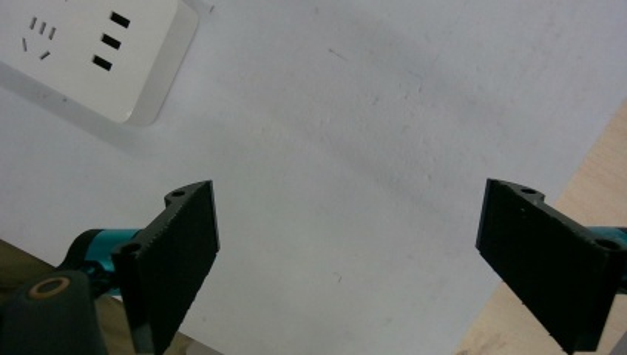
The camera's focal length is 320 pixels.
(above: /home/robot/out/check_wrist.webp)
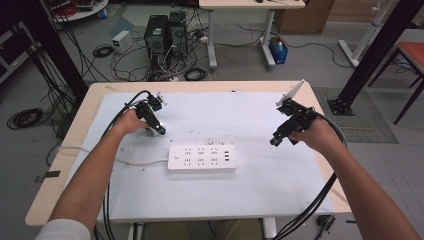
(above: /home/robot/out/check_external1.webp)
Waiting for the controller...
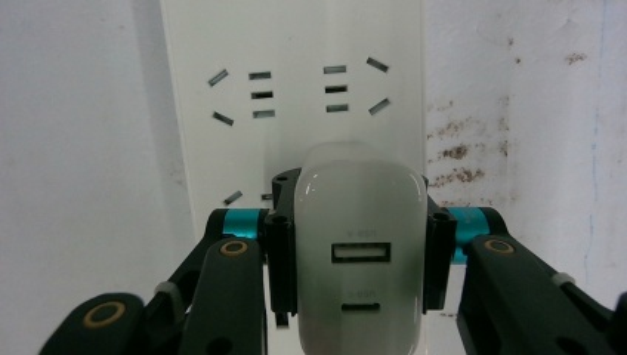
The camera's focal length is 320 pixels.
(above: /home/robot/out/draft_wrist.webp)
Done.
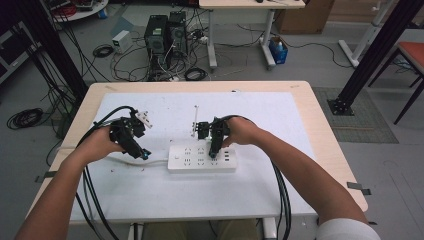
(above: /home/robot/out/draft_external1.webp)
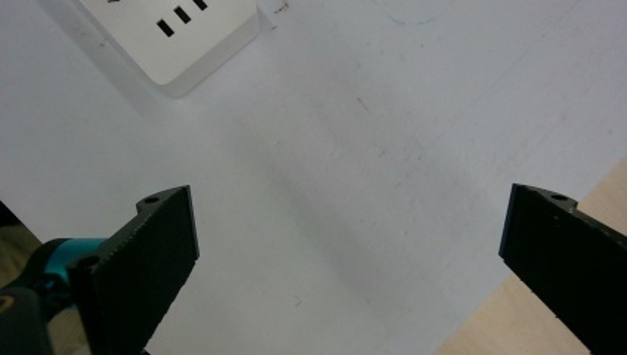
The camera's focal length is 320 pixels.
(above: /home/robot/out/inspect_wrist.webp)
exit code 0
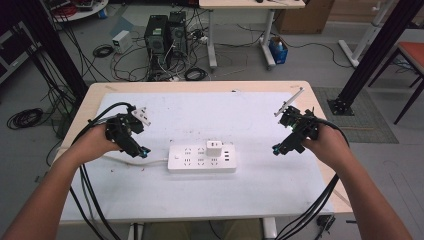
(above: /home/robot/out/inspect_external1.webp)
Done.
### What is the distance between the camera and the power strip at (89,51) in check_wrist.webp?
19.3 cm

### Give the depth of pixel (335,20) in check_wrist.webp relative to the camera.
21.1 cm

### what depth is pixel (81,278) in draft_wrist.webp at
15.6 cm

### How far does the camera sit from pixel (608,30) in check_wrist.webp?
20.4 cm

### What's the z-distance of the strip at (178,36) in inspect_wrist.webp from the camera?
20.7 cm

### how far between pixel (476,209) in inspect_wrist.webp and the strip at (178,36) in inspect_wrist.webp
25.1 cm

